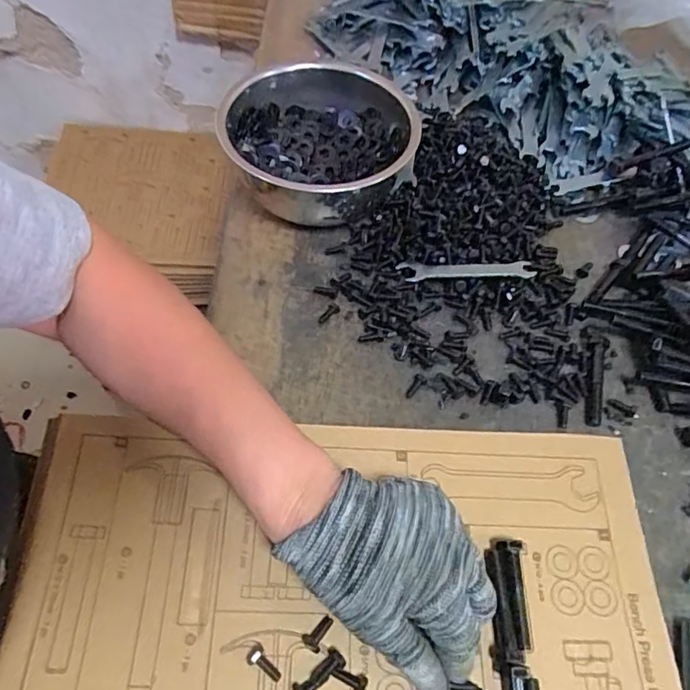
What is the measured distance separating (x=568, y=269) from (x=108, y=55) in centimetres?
77.5

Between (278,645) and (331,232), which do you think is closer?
(278,645)

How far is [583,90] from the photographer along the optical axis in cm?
56.1

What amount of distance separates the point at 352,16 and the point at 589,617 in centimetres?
66.7

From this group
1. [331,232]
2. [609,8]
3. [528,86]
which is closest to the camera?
[331,232]

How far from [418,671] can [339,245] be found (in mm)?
336

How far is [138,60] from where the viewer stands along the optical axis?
32.98 inches

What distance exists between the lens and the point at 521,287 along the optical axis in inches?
17.71

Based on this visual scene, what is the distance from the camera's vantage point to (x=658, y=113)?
578 mm

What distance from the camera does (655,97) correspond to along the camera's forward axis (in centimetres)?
58.8

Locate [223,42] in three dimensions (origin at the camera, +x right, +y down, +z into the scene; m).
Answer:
(-0.183, -0.456, 0.806)

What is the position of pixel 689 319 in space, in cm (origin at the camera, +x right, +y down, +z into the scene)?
(28.9, -2.1, 44.5)

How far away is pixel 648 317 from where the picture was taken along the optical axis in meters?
0.449

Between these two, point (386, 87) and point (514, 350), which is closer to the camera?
point (514, 350)

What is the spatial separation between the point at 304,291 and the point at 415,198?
0.137 metres

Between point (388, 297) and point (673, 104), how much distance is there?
1.454 ft

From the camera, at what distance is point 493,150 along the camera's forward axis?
0.518 meters

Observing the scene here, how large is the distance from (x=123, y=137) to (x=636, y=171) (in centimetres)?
81.8

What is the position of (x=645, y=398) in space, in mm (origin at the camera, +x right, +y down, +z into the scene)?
(241, 43, 424)

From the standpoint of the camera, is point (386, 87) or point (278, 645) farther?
point (386, 87)

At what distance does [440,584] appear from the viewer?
0.243 metres

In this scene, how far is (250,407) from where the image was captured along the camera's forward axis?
290 millimetres

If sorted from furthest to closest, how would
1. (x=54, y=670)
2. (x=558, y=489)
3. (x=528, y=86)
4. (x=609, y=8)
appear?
1. (x=609, y=8)
2. (x=528, y=86)
3. (x=558, y=489)
4. (x=54, y=670)
